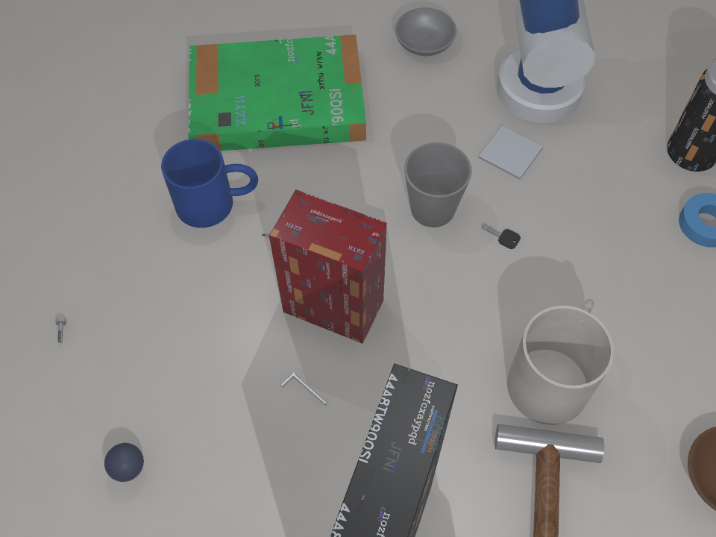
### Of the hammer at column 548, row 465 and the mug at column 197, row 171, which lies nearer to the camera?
the hammer

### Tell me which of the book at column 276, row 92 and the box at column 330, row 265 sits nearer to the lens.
the box

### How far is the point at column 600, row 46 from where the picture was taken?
118.9 centimetres

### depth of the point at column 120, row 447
87.0 centimetres

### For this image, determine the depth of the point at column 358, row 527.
58.0 centimetres

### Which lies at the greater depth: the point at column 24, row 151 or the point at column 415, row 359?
the point at column 24, row 151

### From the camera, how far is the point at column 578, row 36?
100.2 centimetres

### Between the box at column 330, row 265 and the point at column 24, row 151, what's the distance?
51.1 centimetres

